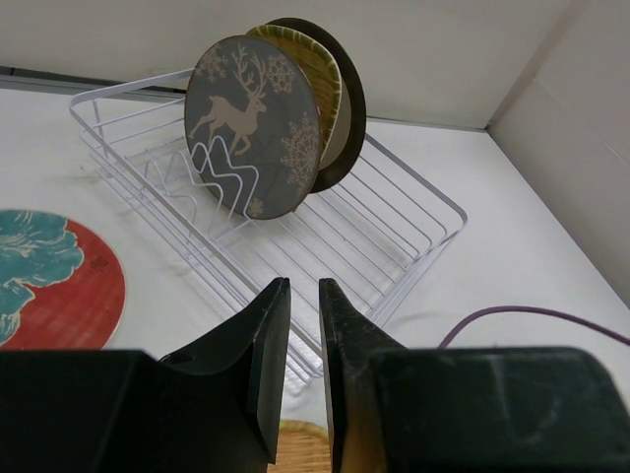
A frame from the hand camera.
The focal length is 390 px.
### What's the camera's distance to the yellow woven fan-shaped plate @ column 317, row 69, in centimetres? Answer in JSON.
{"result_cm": 43.3}

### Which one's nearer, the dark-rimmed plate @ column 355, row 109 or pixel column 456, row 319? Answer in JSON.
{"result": "dark-rimmed plate @ column 355, row 109"}

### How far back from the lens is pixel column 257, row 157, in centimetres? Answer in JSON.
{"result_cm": 46.8}

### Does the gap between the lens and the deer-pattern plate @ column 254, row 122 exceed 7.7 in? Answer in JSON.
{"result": true}

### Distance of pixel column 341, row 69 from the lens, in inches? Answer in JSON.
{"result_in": 17.2}

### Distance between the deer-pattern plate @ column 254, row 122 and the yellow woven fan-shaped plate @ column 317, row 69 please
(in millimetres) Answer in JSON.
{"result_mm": 94}

